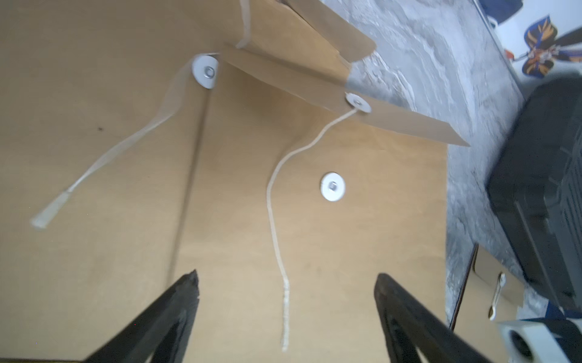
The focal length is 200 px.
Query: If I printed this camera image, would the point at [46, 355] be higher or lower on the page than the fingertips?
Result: Lower
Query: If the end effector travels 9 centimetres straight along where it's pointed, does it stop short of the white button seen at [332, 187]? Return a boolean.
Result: True
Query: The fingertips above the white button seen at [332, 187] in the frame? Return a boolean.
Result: False
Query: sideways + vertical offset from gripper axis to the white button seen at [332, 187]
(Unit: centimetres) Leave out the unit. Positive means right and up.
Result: (4.9, -2.3)
